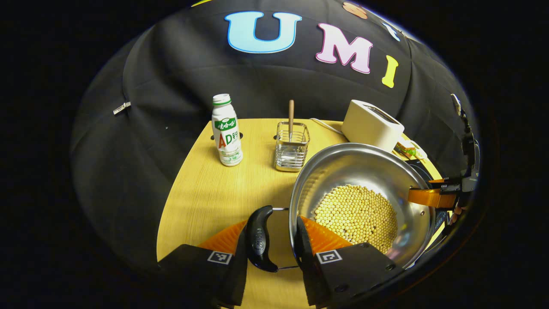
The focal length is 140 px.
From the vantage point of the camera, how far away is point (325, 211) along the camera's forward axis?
18.2cm

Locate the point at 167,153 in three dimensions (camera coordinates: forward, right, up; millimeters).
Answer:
(518, -538, 21)

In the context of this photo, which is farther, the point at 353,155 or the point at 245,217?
the point at 245,217

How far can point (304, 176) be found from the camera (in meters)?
0.150

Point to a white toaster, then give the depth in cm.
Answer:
(372, 124), 34.6 cm

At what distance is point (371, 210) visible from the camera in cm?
18.0

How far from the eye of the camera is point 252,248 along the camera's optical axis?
0.087 m

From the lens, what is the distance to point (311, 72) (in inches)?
20.40

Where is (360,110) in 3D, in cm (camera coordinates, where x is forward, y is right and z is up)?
(39.2, 28.6, 18.7)

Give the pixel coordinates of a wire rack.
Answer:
(292, 148)

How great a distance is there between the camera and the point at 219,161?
34.7 cm

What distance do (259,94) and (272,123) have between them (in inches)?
7.06

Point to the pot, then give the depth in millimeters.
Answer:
[362, 201], 195 millimeters

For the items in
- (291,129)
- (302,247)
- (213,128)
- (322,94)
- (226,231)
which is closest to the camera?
(302,247)

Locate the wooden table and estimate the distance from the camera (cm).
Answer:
(206, 193), 26.2 cm

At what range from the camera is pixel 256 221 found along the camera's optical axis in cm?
11.4

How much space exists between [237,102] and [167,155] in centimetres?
44.8

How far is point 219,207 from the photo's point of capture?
0.793 ft

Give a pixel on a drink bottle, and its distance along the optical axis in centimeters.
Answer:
[226,131], 26.7 centimeters

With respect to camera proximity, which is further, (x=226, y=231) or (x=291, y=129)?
(x=291, y=129)

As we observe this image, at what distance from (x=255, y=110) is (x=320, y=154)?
1.762 ft

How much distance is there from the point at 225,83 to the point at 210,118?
18.9 centimetres
